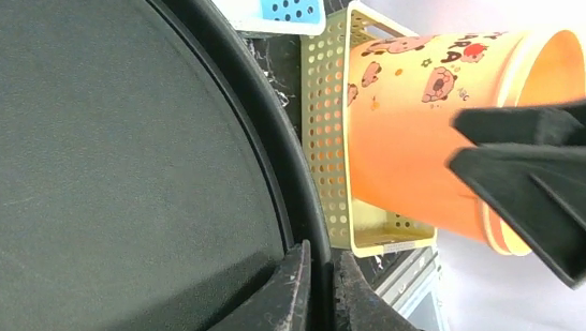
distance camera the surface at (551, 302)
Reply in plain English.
The camera sees the surface at (551, 302) at a depth of 27.9 in.
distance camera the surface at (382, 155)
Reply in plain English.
The camera sees the surface at (382, 155) at a depth of 19.0 in.
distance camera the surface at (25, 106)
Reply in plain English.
The camera sees the surface at (25, 106) at a depth of 5.1 in.
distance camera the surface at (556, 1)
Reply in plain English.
The camera sees the surface at (556, 1) at a depth of 22.3 in.
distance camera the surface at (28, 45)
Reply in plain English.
The camera sees the surface at (28, 45) at a depth of 5.2 in.
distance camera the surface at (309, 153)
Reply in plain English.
The camera sees the surface at (309, 153) at a depth of 22.2 in.
